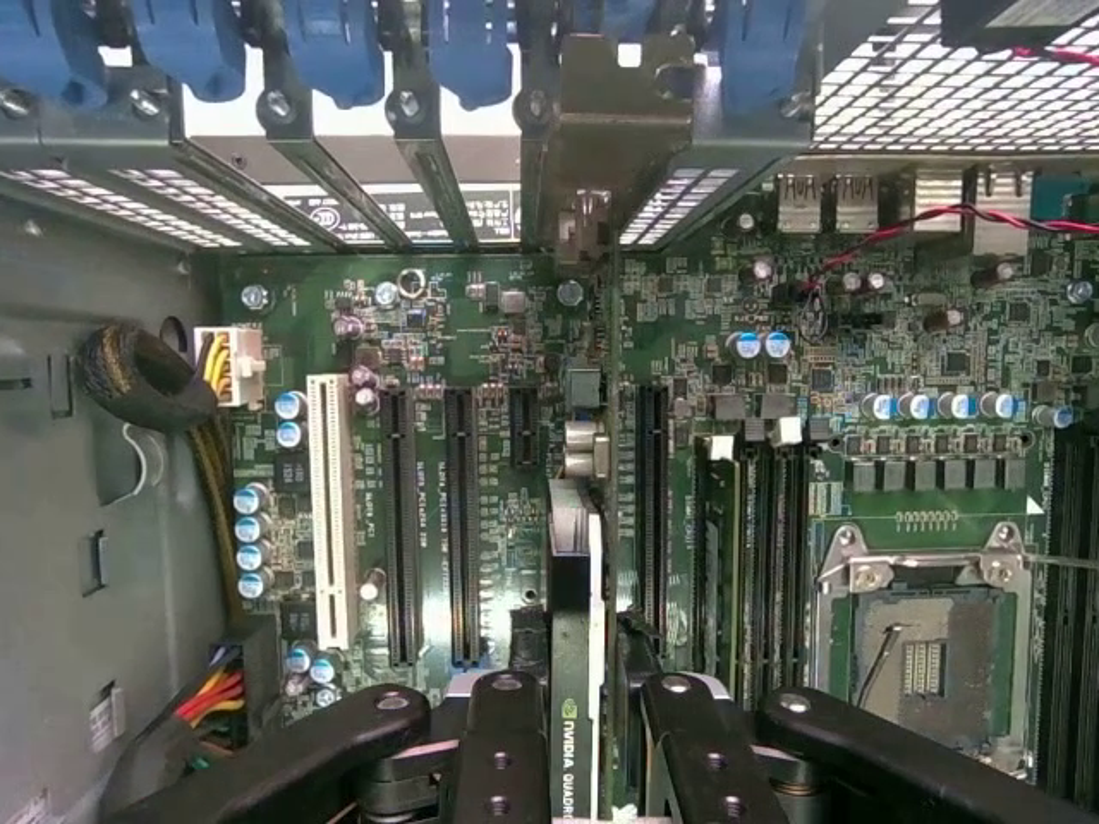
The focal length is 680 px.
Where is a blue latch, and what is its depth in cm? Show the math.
Location: (333, 45)
Opposite edges: (290, 59), (378, 43)
Span in pixels = √((378 − 290)² + (59 − 43)²) = 89 px
Actual span ≈ 1.2 cm
Depth = focal length × actual span ÷ span in pixels = 680 × 1.2 ÷ 89 = 9.2 cm
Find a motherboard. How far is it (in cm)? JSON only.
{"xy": [826, 395], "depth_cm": 22.3}
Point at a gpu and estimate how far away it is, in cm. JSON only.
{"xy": [576, 634], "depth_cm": 12.8}
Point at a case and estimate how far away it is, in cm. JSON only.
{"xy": [85, 447], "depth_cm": 15.8}
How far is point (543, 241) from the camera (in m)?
0.20
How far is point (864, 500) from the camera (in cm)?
22.7
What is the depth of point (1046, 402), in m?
0.23
